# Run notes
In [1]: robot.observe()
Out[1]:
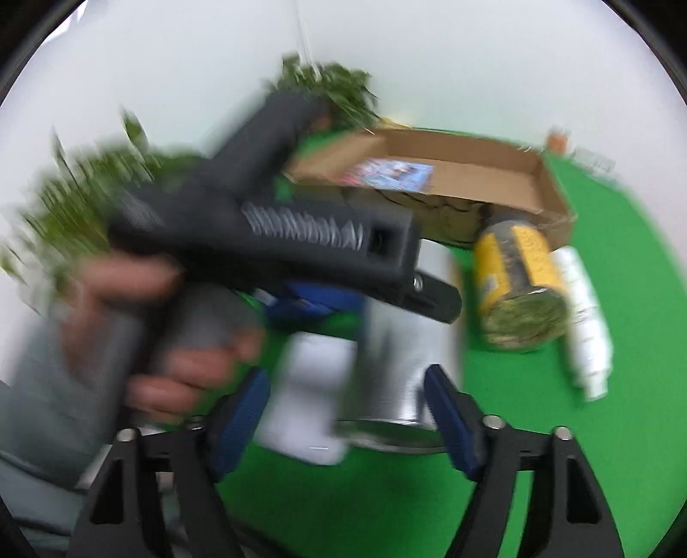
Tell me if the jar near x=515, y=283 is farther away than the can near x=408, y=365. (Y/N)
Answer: Y.
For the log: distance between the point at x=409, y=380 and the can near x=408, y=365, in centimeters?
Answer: 1.0 centimetres.
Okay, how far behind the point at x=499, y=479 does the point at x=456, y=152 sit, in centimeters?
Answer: 49.2 centimetres.
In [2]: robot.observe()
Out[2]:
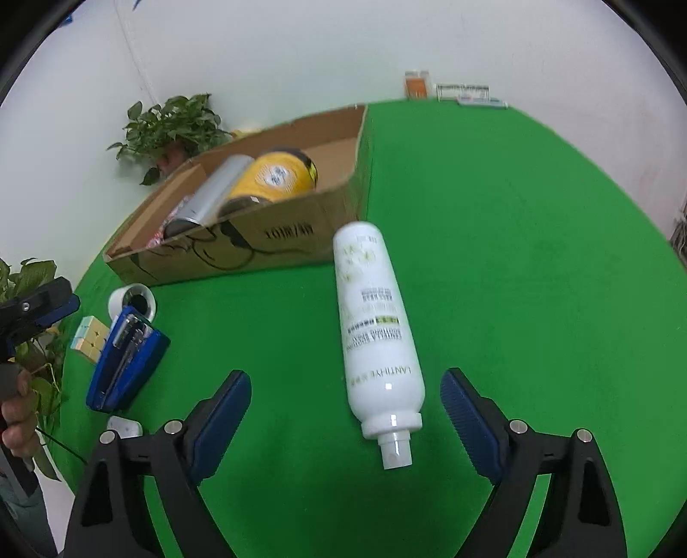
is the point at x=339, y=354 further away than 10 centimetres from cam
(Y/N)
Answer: Y.
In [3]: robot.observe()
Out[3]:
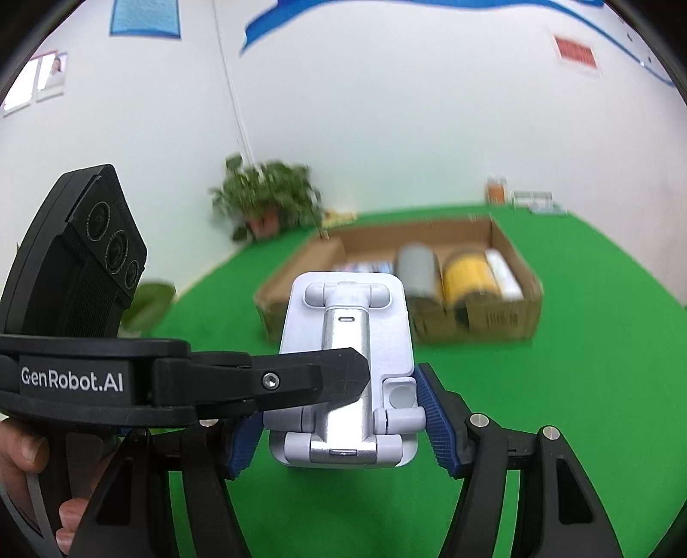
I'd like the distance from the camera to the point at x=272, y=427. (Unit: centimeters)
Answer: 9.5 centimetres.
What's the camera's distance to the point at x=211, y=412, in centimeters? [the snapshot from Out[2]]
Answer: 7.5 centimetres.
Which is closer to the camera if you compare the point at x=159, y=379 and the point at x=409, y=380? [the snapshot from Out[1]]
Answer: The point at x=159, y=379.
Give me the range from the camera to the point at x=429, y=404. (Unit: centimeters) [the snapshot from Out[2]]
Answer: 15.8 centimetres.
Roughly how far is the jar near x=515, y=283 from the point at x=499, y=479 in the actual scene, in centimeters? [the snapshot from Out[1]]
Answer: 17.5 centimetres.
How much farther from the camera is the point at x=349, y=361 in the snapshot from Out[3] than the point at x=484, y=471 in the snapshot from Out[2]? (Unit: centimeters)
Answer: 3.4 centimetres.
